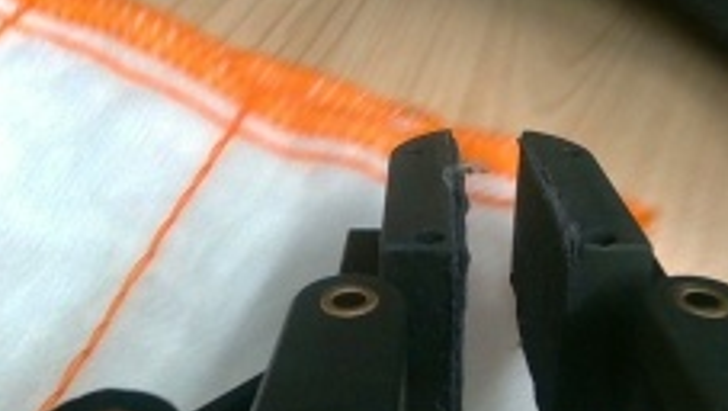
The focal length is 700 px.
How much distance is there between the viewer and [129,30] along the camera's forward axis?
0.152m

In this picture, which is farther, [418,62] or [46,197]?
[418,62]

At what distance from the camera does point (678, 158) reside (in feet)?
0.518

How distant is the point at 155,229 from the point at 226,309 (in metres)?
0.021

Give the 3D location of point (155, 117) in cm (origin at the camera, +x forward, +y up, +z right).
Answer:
(14.4, 1.8, -4.2)

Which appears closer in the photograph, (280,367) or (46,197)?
(280,367)

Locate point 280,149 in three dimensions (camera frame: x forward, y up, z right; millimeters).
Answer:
(144, 12, -17)

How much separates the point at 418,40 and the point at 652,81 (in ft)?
0.196

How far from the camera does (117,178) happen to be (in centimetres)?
13.7

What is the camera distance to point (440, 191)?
0.289ft

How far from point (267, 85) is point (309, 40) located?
1.6 centimetres

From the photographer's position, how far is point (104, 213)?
134 millimetres

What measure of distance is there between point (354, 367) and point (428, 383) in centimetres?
2.0

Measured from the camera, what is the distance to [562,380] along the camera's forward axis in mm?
77

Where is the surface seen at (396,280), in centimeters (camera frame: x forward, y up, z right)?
(7.7, -0.8, 0.4)

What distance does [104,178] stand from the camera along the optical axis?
137 millimetres

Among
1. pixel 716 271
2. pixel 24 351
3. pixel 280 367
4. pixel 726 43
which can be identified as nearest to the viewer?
pixel 280 367

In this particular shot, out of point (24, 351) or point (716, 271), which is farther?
point (716, 271)

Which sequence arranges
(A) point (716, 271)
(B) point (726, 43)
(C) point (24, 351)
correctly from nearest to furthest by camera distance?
(C) point (24, 351) < (A) point (716, 271) < (B) point (726, 43)

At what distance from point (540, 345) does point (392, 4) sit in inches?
4.13

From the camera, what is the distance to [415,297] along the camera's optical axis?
0.077 metres

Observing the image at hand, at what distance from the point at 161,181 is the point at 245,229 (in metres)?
0.019

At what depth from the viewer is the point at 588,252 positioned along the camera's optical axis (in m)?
0.072
